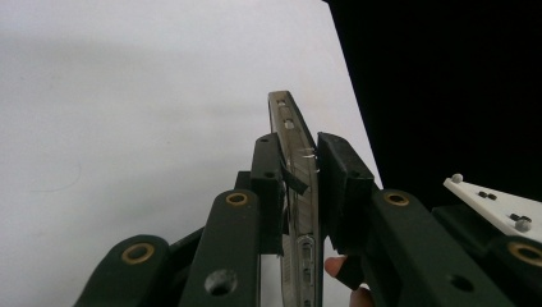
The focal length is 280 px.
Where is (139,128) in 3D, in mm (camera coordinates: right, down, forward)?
(-87, -17, 185)

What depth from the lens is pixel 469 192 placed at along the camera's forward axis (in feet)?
0.544

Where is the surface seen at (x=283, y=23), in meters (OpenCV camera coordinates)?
(0.015, -0.160, 0.341)

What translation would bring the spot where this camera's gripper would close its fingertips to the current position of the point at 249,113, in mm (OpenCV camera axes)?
(-30, -41, 154)

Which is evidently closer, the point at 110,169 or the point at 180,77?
the point at 110,169

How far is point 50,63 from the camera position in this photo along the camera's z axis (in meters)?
0.155

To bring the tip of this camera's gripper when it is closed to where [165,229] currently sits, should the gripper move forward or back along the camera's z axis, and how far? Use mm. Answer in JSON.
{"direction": "forward", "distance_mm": 71}

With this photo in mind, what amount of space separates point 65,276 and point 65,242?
17 millimetres

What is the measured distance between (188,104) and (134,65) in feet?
0.148

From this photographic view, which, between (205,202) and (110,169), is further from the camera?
(205,202)

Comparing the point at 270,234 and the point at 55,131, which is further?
the point at 55,131

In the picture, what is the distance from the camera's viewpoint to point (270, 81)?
299 mm

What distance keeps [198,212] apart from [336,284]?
0.633 feet

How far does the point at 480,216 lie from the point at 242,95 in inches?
7.97

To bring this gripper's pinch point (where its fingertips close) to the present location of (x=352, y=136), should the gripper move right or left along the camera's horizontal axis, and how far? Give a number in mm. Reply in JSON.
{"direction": "right", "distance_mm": 111}

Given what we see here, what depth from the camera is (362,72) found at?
0.949 meters

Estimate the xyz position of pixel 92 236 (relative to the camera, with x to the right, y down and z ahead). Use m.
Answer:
(-0.099, 0.046, 0.153)

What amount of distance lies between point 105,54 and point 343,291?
12.64 inches

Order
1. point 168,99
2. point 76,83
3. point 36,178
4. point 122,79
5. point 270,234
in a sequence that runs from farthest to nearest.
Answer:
point 168,99 → point 122,79 → point 76,83 → point 36,178 → point 270,234

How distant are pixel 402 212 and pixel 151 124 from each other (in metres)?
0.171

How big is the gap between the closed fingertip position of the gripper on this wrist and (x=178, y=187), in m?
0.115

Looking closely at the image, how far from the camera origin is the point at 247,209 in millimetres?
69

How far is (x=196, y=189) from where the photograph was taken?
206 mm

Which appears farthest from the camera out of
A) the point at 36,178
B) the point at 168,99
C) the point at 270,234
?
the point at 168,99

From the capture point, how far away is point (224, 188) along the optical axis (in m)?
0.225

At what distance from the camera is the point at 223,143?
0.766 feet

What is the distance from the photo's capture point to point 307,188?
0.091m
